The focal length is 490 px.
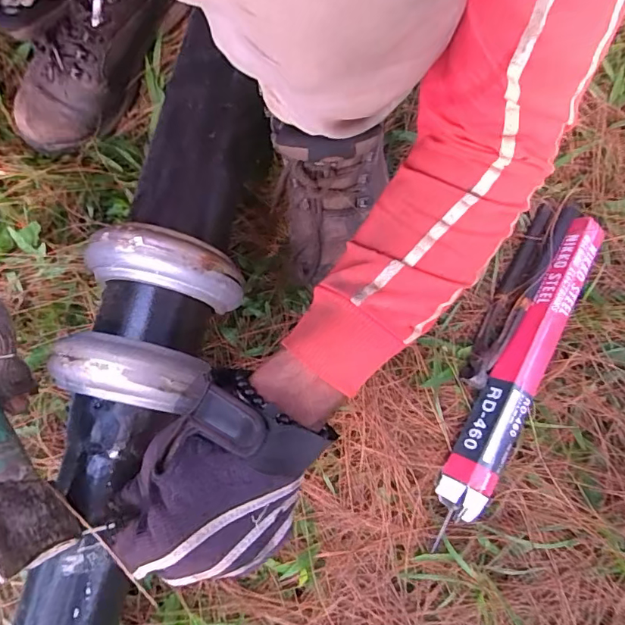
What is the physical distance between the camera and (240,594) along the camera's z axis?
44.3cm

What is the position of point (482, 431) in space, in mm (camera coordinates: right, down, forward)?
(163, 115, 464)

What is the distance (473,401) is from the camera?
49.9cm

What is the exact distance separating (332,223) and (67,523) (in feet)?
1.113

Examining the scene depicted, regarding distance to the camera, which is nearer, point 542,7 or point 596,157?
point 542,7

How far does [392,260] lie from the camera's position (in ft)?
0.950

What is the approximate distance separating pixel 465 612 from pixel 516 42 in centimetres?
44.7

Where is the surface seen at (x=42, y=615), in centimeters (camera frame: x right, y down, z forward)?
(-18.7, 21.0, 33.6)

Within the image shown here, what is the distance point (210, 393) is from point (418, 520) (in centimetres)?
27.9

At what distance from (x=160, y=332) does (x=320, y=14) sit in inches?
11.44

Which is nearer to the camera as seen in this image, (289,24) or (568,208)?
(289,24)

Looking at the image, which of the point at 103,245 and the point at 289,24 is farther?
the point at 103,245

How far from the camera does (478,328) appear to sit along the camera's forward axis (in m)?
0.518

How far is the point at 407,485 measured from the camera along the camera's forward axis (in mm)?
463

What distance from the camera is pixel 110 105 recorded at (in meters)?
0.592

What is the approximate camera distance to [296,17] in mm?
160

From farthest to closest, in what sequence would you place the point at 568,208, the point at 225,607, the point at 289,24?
the point at 568,208
the point at 225,607
the point at 289,24

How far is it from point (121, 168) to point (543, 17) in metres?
0.469

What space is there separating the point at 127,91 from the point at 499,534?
63.1 centimetres

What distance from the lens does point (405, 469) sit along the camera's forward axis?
18.36 inches

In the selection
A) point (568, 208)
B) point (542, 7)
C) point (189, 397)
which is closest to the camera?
point (542, 7)

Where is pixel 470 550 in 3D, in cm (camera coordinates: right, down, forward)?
(14.9, 22.5, 45.1)

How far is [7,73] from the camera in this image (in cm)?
60.1
